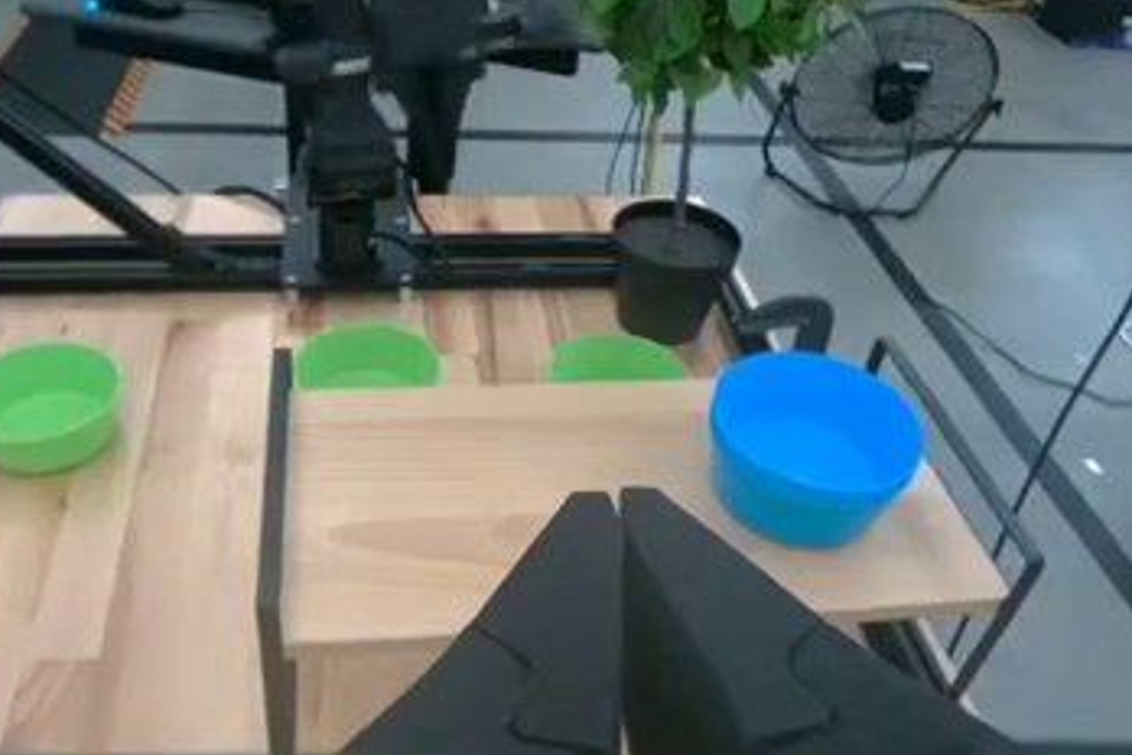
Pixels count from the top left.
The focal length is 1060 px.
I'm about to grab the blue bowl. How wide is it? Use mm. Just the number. 118
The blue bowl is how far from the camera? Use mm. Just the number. 626
